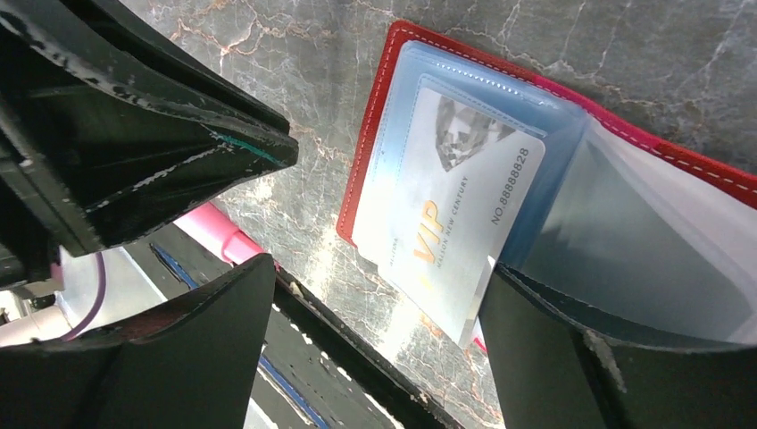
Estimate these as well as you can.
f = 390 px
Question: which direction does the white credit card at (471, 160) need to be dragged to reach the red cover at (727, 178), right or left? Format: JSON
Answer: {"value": "right"}

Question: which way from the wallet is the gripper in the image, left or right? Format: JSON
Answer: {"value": "left"}

